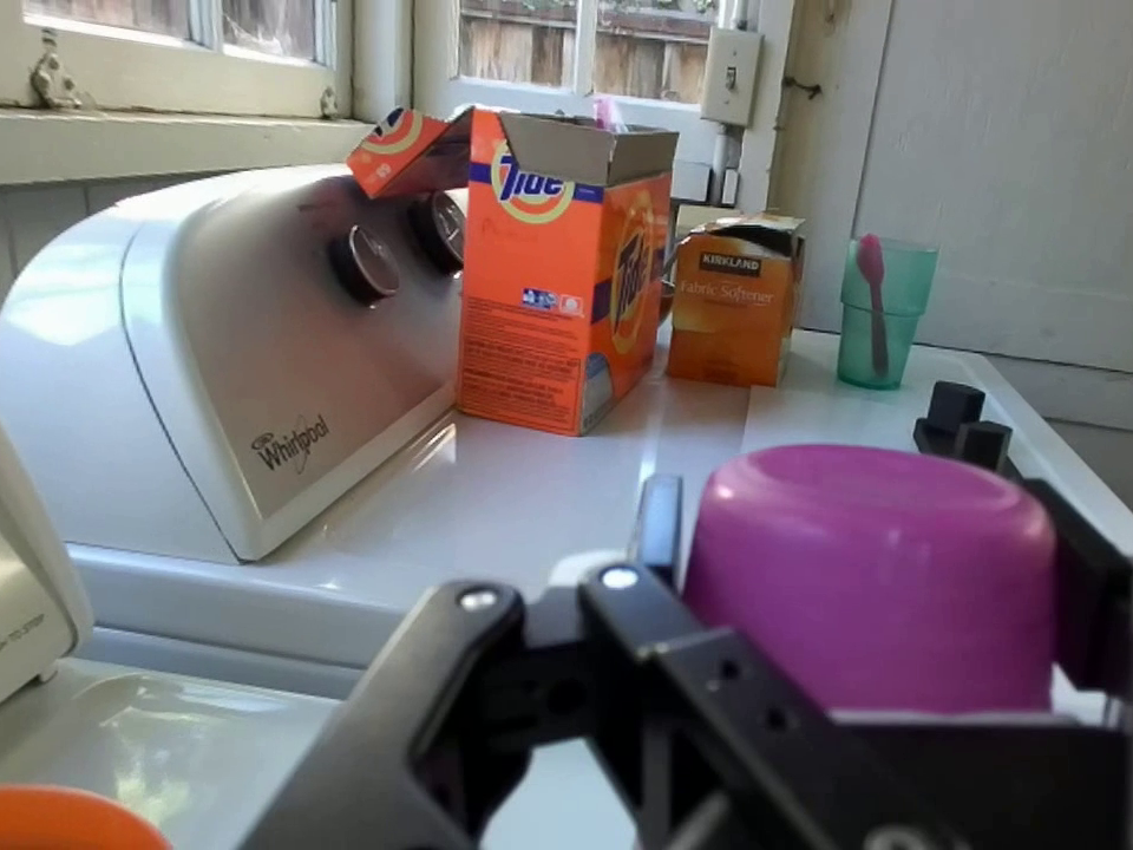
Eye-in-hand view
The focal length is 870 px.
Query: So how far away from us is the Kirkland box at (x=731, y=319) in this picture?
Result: 796 mm.
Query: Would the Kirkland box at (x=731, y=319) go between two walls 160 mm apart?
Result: Yes.
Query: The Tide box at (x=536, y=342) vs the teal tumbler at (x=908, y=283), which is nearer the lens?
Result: The Tide box.
